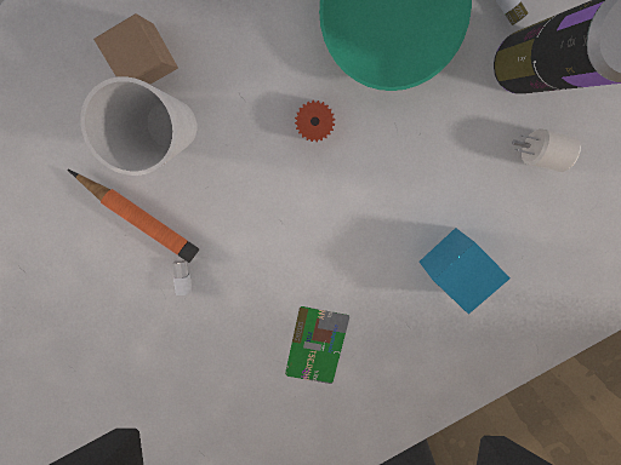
Operator: depth from camera for the cup located at column 135, row 125
A: 34.9 cm
B: 61.5 cm
Robot: A
Operator: Give me the range from the camera to the can located at column 563, row 51.
A: 12.1 cm
B: 25.8 cm
C: 55.1 cm
D: 5.7 cm
Robot: B
Operator: What is the distance between the cup located at column 135, row 125 and the cube located at column 463, row 270, measured point to point?
A: 50.7 cm
B: 31.4 cm
Robot: B
Operator: Tell me how far into the scene the bowl located at column 393, row 39 sits, measured from the camera.
A: 17.8 cm
B: 35.0 cm
Robot: B
Operator: The card located at column 317, row 344 closer than the gear located at column 319, row 113?
A: Yes
B: No
Robot: B
